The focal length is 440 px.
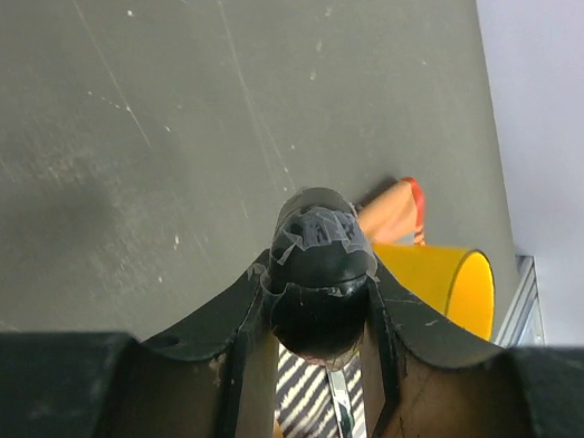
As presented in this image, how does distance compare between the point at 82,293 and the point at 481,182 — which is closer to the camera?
the point at 82,293

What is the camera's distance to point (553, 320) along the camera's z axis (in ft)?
2.414

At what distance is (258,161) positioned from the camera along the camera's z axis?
25.5 cm

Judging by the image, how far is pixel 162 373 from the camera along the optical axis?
42 mm

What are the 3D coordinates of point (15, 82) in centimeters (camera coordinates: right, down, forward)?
(-10.3, -5.1, 16.4)

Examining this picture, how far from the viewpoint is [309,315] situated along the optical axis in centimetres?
10.4

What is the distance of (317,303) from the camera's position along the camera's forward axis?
103mm

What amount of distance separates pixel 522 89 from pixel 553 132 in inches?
2.89

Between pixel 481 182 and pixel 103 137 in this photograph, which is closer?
pixel 103 137

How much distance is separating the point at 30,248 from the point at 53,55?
0.248 feet

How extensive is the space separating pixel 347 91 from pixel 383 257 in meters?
0.124

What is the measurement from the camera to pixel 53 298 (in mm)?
178

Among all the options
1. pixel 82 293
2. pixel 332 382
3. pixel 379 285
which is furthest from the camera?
pixel 332 382

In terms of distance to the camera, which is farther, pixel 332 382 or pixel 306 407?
pixel 332 382

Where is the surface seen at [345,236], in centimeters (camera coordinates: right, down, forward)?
(1.4, 0.4, 11.2)

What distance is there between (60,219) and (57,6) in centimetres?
8.4

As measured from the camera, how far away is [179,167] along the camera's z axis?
217mm

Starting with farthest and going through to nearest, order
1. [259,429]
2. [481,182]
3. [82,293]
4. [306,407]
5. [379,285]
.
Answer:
[481,182] → [306,407] → [82,293] → [379,285] → [259,429]

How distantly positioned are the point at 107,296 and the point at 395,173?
255 mm

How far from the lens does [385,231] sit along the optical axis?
1.085ft

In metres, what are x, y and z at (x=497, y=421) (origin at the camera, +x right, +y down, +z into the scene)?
(0.017, 0.017, 0.036)

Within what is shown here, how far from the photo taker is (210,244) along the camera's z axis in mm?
232
